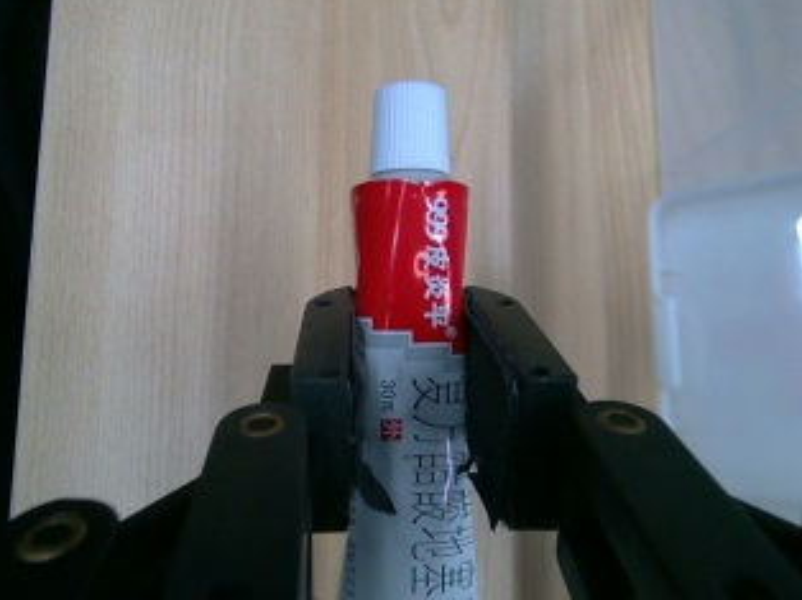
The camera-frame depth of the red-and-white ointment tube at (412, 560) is 3 inches.
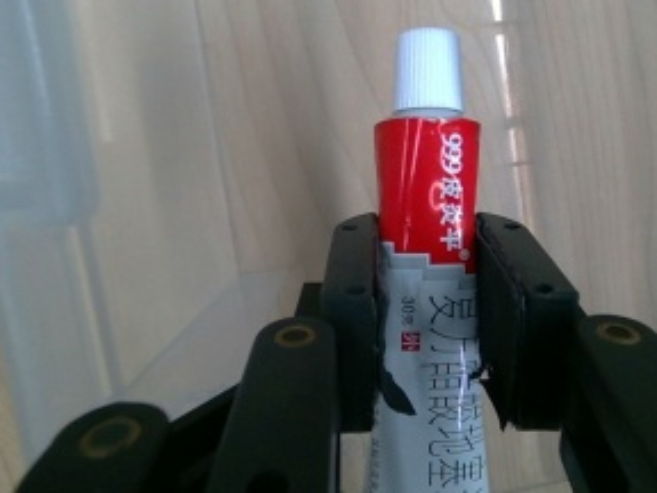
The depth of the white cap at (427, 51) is 4 inches.
